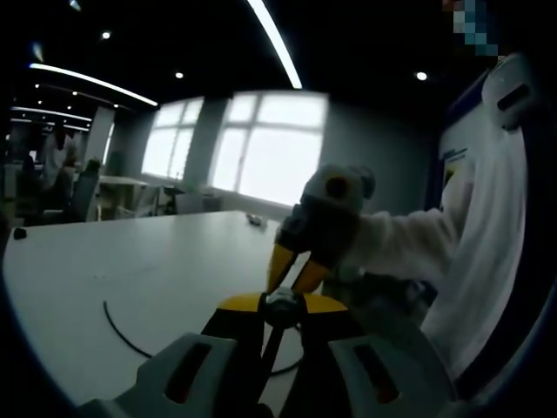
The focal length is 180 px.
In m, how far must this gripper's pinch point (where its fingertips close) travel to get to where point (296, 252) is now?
0.07

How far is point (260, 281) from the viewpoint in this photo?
674mm

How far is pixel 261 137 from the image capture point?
8.530 ft

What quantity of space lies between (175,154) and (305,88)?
8.628 feet

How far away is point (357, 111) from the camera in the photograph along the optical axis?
213.7 cm

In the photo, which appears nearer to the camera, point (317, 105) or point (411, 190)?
point (411, 190)

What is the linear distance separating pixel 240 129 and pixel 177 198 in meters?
1.77

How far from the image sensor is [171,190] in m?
2.67

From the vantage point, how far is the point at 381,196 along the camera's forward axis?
2.14 meters

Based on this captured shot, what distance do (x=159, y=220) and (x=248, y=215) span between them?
2.924ft

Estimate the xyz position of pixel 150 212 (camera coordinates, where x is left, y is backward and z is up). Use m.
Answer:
(1.625, -1.883, -0.040)

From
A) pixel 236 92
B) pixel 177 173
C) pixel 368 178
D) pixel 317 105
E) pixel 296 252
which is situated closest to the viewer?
pixel 296 252

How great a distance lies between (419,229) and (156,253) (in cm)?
86.6

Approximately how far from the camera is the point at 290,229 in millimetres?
198

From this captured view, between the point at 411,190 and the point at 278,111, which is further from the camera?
the point at 278,111

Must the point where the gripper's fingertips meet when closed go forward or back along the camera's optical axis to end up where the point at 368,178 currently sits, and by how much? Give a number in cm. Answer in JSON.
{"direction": "forward", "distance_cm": 10.2}

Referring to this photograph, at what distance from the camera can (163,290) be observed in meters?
0.43

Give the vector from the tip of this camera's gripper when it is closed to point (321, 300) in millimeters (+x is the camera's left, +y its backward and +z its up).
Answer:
(-19, 22, 7)

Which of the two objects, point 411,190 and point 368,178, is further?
point 411,190

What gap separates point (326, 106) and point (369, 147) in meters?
0.83

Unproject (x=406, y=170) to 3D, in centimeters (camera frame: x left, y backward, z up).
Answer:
(-166.1, -200.1, 52.6)

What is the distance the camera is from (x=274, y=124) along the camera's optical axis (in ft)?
8.29

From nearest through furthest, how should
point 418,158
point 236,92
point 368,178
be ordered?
point 368,178 < point 418,158 < point 236,92

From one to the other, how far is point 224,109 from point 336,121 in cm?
186.6

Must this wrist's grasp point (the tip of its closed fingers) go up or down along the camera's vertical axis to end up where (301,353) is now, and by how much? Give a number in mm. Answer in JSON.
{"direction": "down", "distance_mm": 283}

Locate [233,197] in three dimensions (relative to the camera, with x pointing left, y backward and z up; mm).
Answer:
(725, -2746, 191)

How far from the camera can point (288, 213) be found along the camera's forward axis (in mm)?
2524
